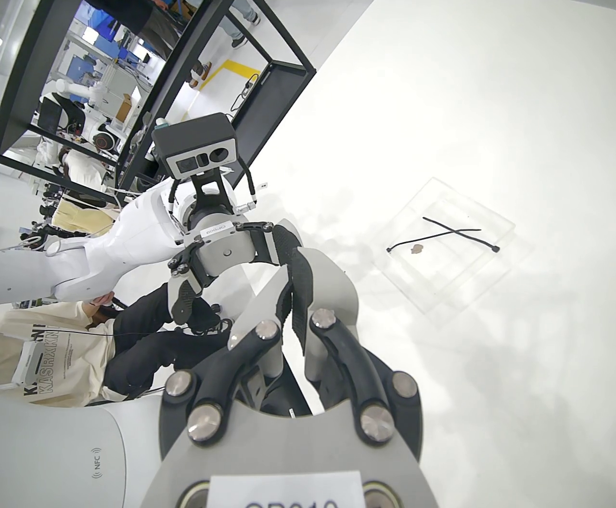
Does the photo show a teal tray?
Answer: nope
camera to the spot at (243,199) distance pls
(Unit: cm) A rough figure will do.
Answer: Close to 51 cm.
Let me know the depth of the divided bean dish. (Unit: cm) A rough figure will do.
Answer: This image doesn't seem to have a divided bean dish in it.
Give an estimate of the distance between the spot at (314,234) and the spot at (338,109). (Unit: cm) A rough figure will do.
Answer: Close to 23 cm.
